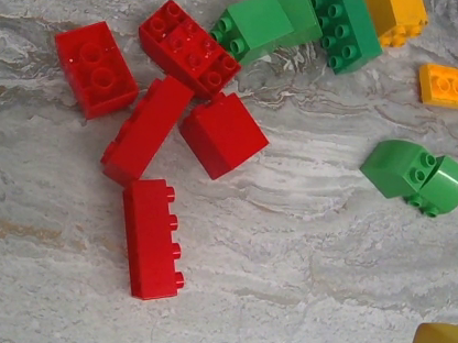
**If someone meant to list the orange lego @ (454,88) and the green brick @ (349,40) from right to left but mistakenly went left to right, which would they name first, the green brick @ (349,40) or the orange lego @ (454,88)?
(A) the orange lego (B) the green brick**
B

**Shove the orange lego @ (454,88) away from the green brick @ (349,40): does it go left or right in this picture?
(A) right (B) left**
A

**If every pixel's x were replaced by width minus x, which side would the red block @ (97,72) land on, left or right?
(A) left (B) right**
B

